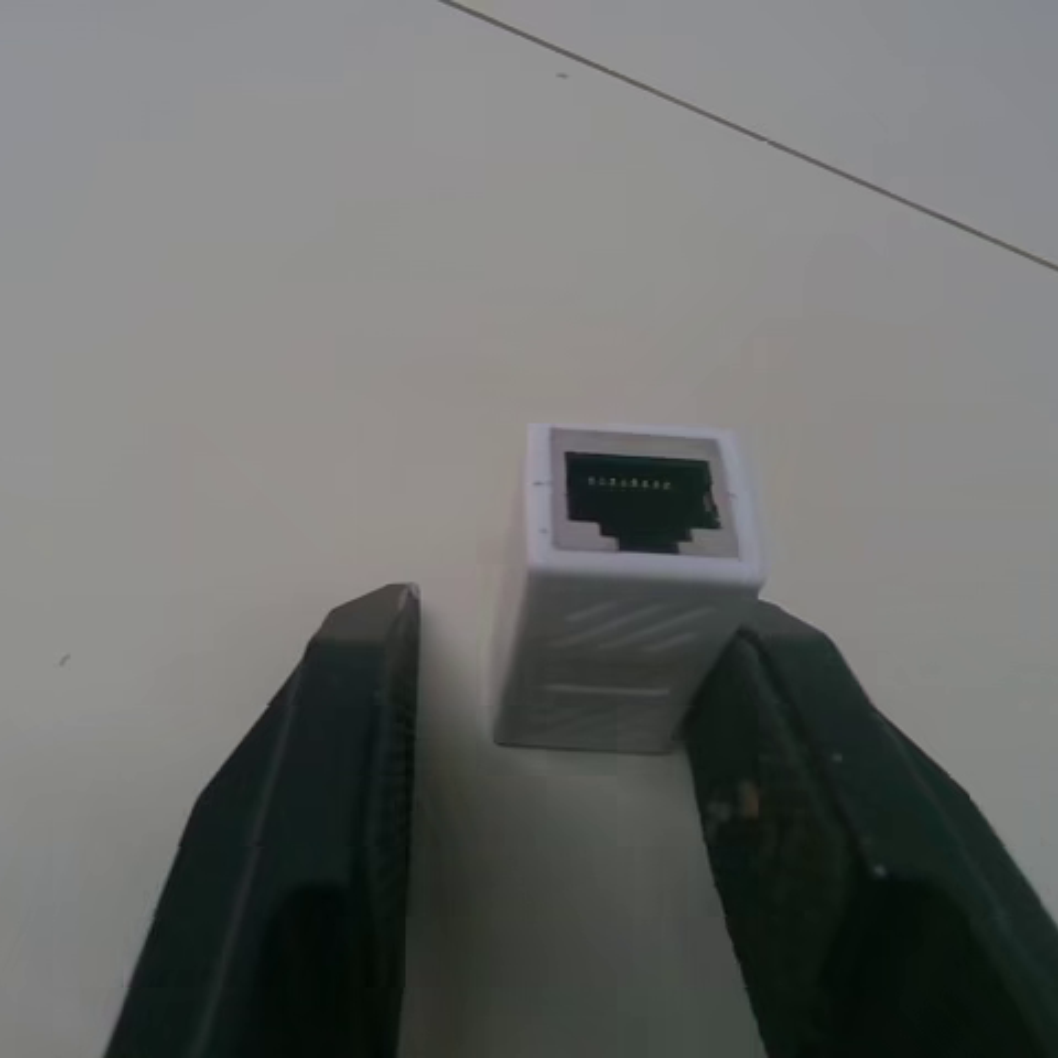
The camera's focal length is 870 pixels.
Taking its longest dimension, the white coupler at column 638, row 580 measures about 1.3 inches.
As far as I can tell, the white coupler at column 638, row 580 is 2.8 inches from the camera.
